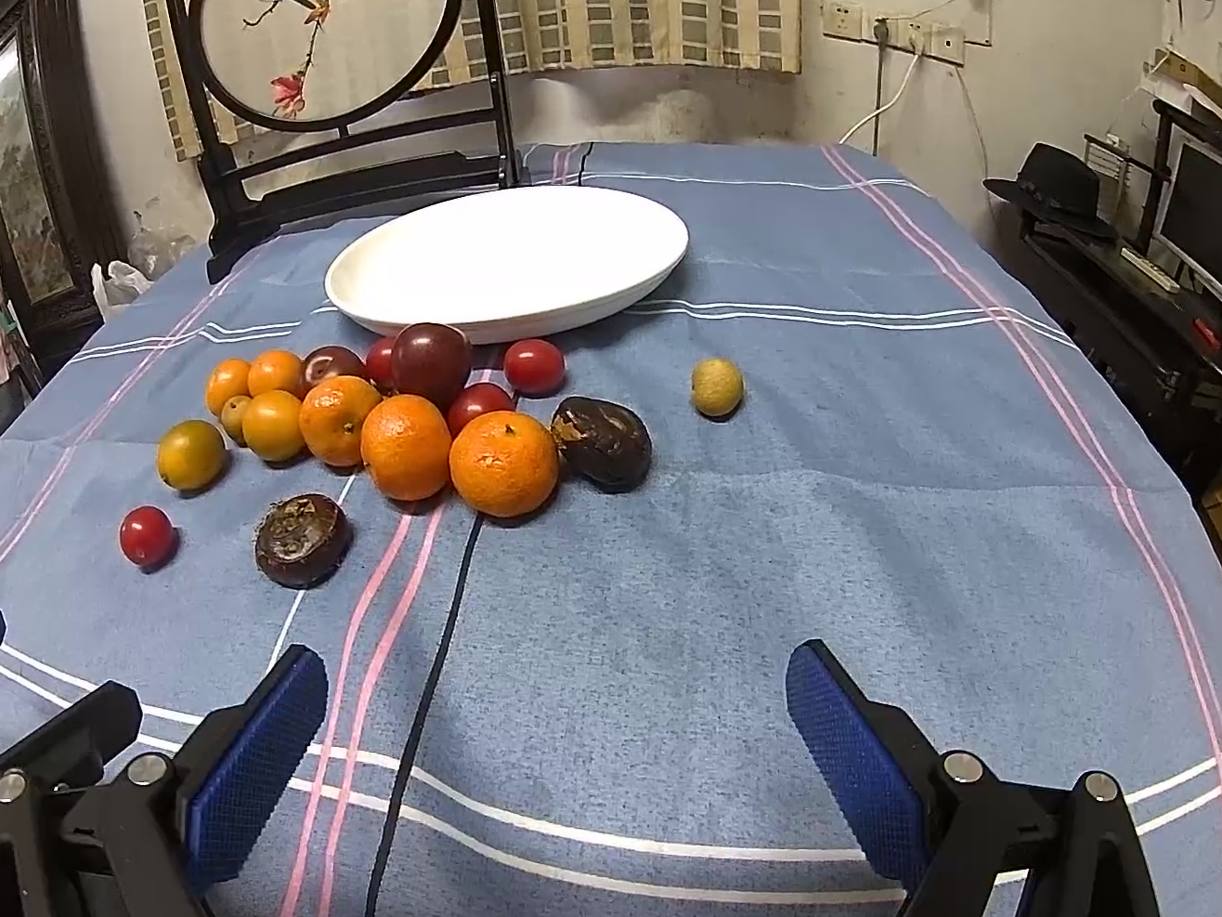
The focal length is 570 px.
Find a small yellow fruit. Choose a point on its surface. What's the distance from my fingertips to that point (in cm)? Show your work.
Where the fingertips would meet: pixel (564, 643), depth ≈ 12.9 cm
Small yellow fruit: pixel (717, 386), depth ≈ 25.5 cm
Ahead = object depth - fingertip depth = 25.5 - 12.9 = 12.6 cm
Right of the fingertips ≈ 7.2 cm
Down from the fingertips ≈ -8.2 cm
Distance = √(ahead² + right² + down²) = √(12.6² + 7.2² + (-8.2)²) = 16.7 cm
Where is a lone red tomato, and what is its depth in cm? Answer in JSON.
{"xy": [146, 535], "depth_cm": 22.3}
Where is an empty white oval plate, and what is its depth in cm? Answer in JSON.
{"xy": [511, 261], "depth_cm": 40.8}
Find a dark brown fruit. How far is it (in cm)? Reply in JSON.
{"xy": [304, 540], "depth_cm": 21.4}
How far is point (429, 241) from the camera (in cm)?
44.2
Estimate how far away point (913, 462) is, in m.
0.23
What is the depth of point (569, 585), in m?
0.20
